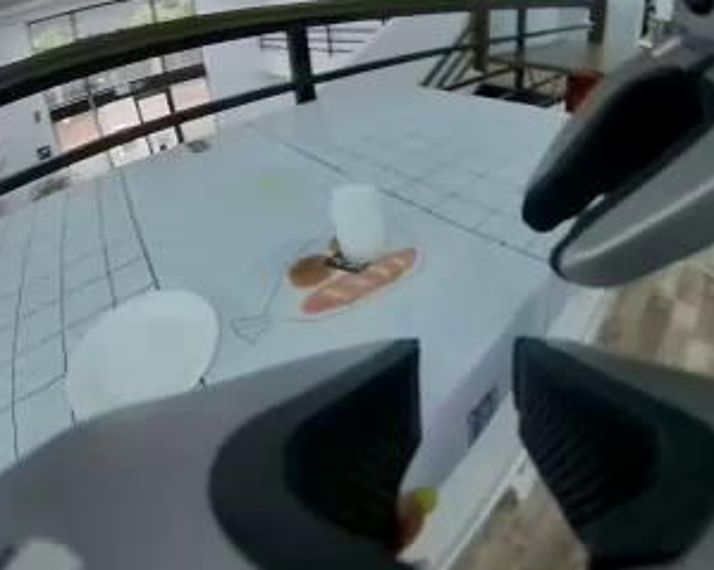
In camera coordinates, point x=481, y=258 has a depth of 0.355 m.
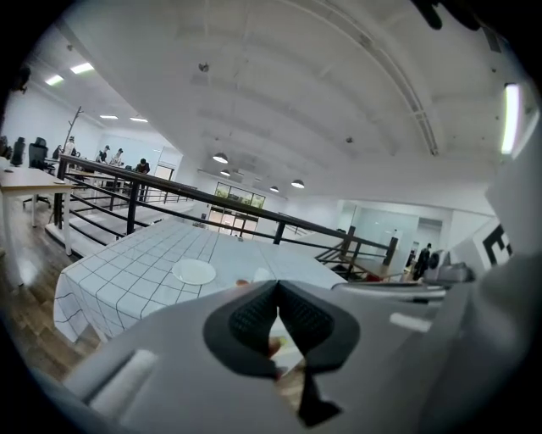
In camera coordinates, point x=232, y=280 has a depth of 0.428 m.
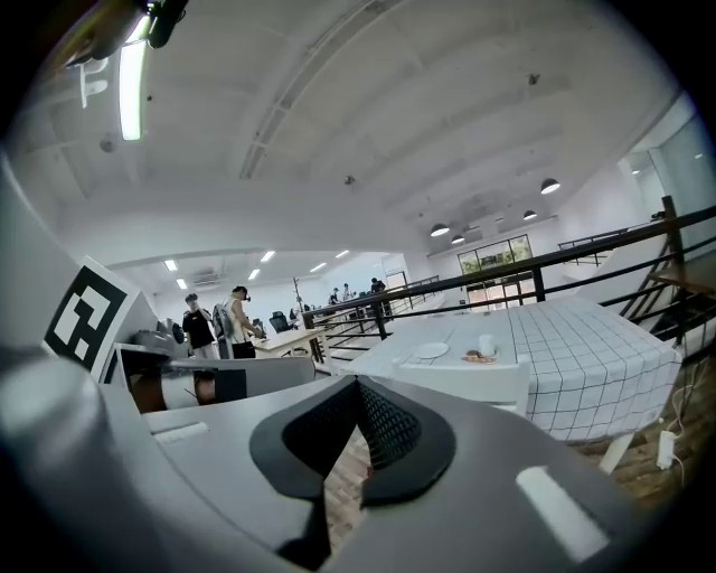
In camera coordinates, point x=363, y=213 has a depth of 3.793 m.
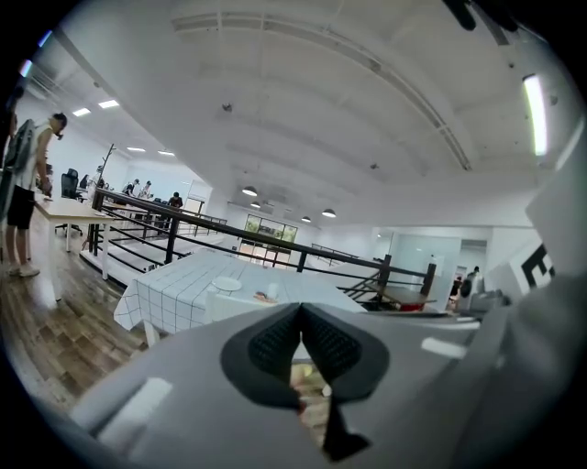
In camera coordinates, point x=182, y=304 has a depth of 0.393 m.
